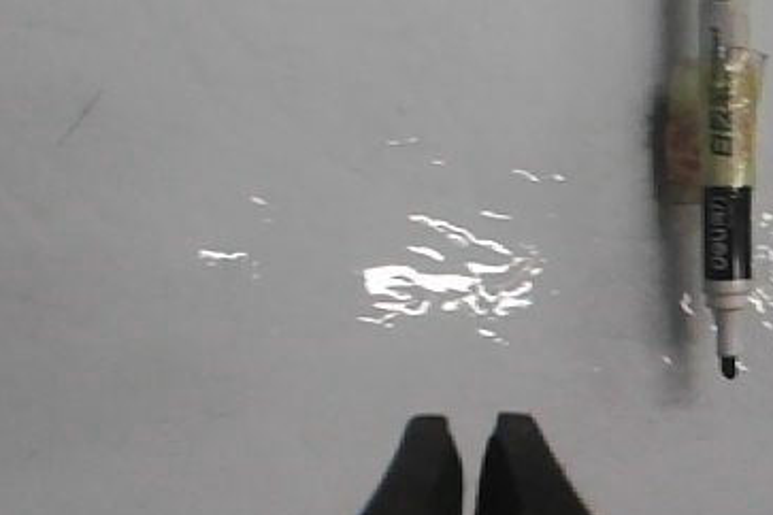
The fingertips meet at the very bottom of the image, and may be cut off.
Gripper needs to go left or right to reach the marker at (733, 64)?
For the marker at (733, 64), it's right.

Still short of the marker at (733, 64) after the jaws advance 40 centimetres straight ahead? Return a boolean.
false

